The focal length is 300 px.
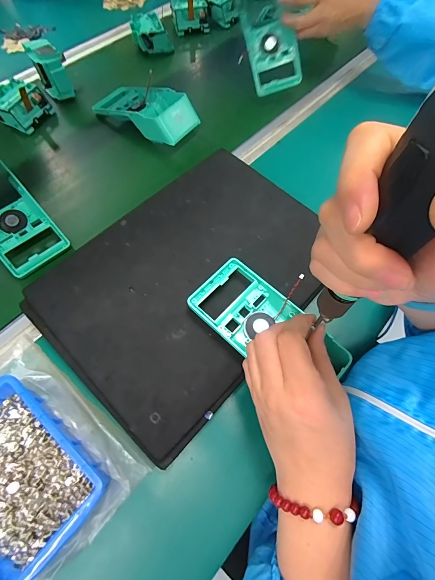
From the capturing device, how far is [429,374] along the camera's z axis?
0.244 meters

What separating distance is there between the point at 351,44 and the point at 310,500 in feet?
2.707

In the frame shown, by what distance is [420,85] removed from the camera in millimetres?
529

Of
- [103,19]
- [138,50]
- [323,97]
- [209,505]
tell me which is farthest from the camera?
[103,19]

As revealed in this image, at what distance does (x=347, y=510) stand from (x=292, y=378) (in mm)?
102

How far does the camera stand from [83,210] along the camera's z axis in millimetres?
466

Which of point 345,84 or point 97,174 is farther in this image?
point 345,84

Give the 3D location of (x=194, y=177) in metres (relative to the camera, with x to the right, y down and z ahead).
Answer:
(-0.033, -0.162, 0.428)

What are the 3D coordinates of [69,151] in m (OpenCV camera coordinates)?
(-0.254, -0.239, 0.514)

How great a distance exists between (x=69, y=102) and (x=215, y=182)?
1.168ft

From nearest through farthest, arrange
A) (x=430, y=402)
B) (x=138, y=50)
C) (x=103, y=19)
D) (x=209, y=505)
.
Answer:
(x=430, y=402)
(x=209, y=505)
(x=138, y=50)
(x=103, y=19)

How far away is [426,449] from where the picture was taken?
0.708 feet

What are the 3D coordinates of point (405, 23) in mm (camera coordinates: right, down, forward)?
(292, -413, 463)

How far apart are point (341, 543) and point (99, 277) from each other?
33.5 cm

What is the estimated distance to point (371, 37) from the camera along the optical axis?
51.4 cm

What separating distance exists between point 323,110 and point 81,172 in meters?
0.449

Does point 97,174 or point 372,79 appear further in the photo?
point 372,79

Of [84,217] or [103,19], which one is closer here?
[84,217]

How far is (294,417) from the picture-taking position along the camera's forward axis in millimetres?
209

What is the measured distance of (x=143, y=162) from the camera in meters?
0.497

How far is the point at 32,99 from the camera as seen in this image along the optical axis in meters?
0.507

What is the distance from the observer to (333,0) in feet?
1.565
